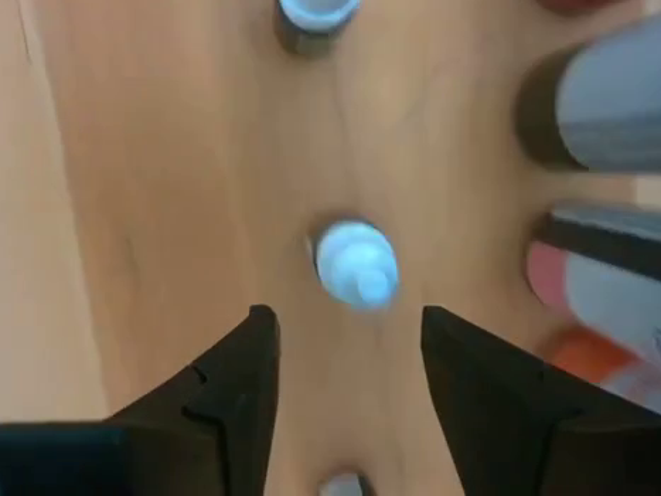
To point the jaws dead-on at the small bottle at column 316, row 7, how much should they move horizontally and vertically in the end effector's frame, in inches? It's 0.3 inches to the left and 2.7 inches up in the gripper's frame.
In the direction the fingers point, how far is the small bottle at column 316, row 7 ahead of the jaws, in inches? About 0.3 inches along the axis.
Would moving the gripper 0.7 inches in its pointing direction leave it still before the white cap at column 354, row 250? no
